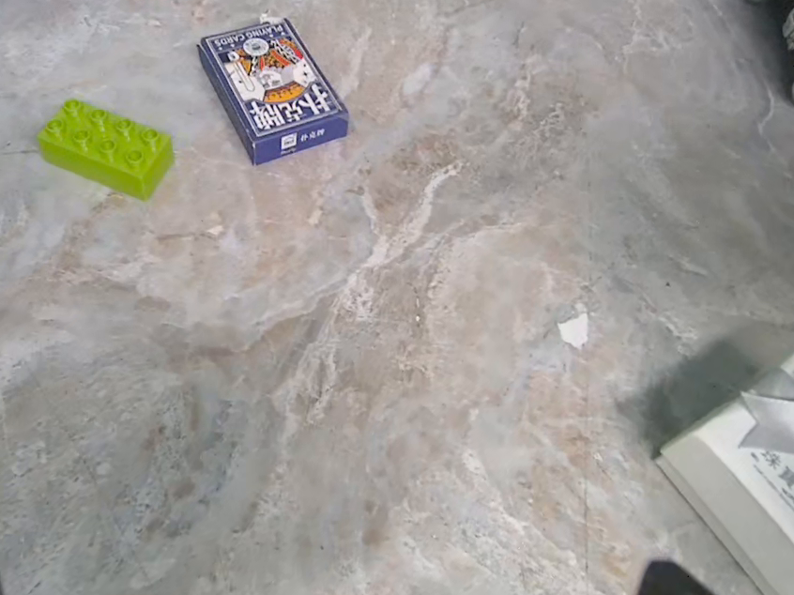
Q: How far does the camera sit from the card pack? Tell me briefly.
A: About 0.368 m.
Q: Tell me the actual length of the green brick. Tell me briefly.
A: 0.068 m, roughly.
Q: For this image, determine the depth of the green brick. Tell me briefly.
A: Maybe 0.335 m.
